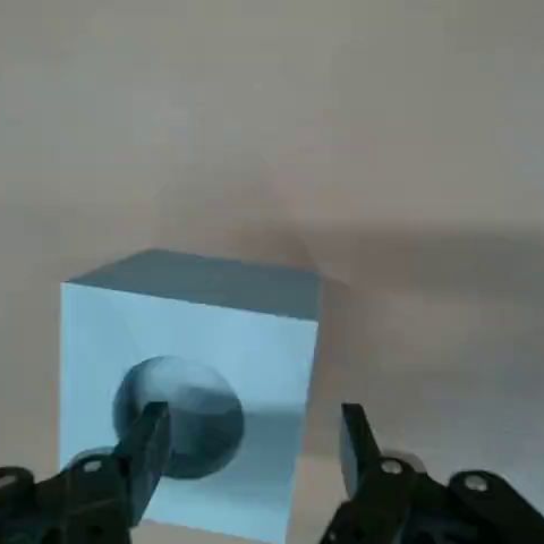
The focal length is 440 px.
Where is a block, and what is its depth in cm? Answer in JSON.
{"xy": [211, 337], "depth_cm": 15.0}
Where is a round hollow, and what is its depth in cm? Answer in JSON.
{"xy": [205, 408], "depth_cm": 16.7}
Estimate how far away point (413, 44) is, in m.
0.192
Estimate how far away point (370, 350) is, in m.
0.223
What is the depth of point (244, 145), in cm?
20.8
